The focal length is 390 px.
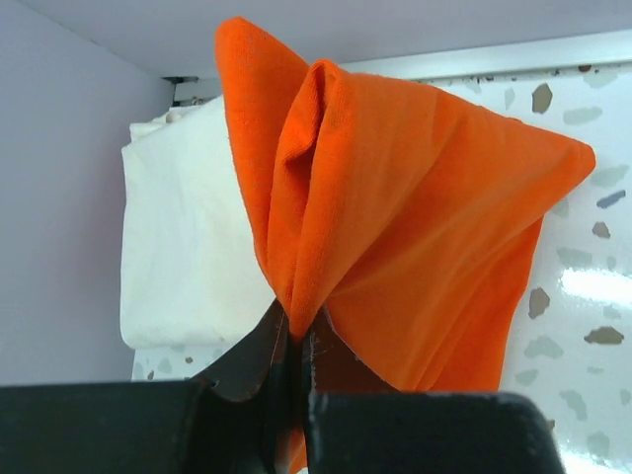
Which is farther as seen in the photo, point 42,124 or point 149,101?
point 149,101

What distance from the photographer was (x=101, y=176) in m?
0.416

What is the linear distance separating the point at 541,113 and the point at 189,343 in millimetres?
324

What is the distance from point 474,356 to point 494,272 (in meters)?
0.055

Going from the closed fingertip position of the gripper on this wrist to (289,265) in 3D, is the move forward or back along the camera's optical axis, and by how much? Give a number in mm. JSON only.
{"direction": "back", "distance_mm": 40}

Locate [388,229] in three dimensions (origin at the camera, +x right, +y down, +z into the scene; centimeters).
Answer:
(2.4, -0.4, 13.9)

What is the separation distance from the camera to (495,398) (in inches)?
1.31

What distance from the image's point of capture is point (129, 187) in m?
0.395

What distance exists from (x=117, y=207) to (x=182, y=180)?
140 millimetres

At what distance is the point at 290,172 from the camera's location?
10.9 centimetres

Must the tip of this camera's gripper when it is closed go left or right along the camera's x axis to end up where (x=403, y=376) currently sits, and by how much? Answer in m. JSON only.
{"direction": "right", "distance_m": 0.042}

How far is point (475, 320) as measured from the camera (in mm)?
240

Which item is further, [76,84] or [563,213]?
[76,84]

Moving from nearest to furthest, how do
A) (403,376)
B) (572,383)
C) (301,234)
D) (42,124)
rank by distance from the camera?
(301,234) → (403,376) → (572,383) → (42,124)

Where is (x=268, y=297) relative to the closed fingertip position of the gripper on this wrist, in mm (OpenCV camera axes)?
(-33, 19, 143)

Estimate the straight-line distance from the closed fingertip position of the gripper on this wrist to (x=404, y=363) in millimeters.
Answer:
51

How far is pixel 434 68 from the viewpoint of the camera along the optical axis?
0.972 feet

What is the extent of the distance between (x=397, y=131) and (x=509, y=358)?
0.202 metres

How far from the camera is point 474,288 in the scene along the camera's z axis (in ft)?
0.733

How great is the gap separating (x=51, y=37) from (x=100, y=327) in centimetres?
29.9

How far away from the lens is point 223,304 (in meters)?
0.308

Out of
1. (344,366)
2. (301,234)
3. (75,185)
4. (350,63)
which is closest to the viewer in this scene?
(344,366)

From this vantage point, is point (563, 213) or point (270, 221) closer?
point (270, 221)

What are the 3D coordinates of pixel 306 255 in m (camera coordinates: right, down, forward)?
(-0.004, 0.004, 0.101)

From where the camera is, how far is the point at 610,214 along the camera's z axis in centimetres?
23.5

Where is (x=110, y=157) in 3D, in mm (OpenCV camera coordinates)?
(-235, -91, 422)

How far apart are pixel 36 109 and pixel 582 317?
482mm
